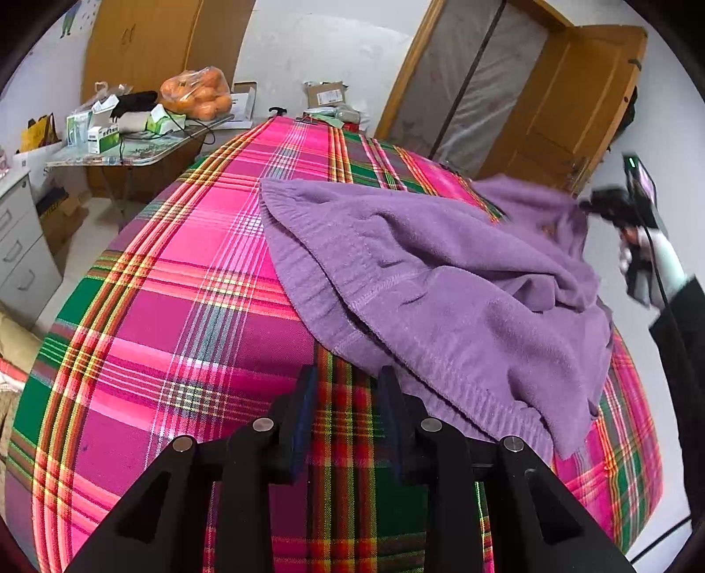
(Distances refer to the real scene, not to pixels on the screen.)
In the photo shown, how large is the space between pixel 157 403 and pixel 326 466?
0.08 metres

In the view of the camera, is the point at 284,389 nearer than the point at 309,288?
Yes

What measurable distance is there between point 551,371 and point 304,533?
0.18 metres

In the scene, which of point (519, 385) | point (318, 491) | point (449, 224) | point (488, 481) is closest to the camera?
point (488, 481)

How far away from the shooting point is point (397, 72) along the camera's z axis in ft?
3.58

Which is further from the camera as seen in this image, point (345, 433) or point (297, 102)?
point (297, 102)

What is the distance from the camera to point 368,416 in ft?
0.41

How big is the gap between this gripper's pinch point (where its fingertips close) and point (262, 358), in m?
0.04

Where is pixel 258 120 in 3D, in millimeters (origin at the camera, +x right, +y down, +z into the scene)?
(-542, -1070, 1267)

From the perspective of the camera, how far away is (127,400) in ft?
0.29

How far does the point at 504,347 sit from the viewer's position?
0.16 metres

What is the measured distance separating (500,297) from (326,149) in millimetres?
332

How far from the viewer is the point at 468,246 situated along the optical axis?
18.0 cm

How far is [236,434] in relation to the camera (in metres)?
0.07

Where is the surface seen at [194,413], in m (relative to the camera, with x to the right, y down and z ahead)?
(-0.069, 0.049, 0.099)

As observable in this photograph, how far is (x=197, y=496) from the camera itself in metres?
0.05

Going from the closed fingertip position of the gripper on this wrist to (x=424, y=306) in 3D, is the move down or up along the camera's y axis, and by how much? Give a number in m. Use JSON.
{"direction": "up", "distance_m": 0.032}

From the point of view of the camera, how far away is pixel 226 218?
18.9cm

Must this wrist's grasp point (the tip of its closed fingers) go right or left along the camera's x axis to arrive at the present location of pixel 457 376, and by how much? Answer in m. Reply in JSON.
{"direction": "right", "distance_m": 0.060}

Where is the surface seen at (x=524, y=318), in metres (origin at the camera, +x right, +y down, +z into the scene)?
(0.118, 0.011, 0.157)

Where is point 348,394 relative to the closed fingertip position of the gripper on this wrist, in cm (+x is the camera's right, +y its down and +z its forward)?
(-0.1, 1.1, 0.1)

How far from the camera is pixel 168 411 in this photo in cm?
9.4

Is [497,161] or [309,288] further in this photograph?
[497,161]

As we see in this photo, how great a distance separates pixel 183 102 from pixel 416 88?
4.668ft

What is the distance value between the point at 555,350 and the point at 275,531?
0.633ft

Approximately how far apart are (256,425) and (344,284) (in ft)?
0.30

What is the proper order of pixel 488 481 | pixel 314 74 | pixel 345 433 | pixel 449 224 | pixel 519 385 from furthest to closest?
pixel 314 74, pixel 449 224, pixel 519 385, pixel 345 433, pixel 488 481
